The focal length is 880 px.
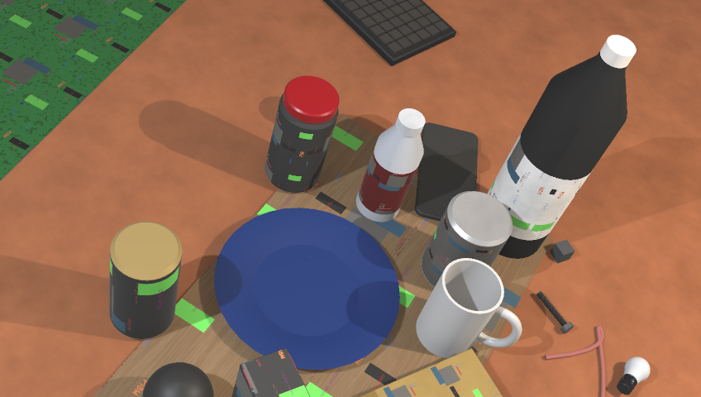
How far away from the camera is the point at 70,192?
3.257 ft

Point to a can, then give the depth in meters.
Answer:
[144,279], 0.808 meters

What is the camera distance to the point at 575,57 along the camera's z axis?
1.337 meters

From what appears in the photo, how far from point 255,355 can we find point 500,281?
26.7 cm

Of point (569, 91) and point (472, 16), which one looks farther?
point (472, 16)

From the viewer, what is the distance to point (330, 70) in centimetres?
120.3

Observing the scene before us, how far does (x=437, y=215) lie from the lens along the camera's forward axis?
107.5 cm

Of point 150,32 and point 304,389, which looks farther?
point 150,32

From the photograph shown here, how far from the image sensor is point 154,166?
104.0 cm

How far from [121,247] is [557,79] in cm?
46.7

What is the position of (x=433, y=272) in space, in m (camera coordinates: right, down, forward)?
(0.094, 0.084, 1.001)

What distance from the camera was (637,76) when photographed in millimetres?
1342

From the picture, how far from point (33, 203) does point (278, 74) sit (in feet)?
1.202

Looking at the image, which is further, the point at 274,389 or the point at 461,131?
the point at 461,131

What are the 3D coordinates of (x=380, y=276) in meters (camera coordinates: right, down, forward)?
(0.034, 0.088, 0.997)

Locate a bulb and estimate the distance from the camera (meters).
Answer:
(633, 375), 0.982 meters

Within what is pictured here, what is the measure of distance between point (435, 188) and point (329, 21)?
321mm

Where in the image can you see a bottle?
[392,167]

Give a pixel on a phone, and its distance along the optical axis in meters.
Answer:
(445,168), 1.125 meters

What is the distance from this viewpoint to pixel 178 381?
2.658 feet

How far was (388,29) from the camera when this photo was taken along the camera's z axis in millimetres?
1255
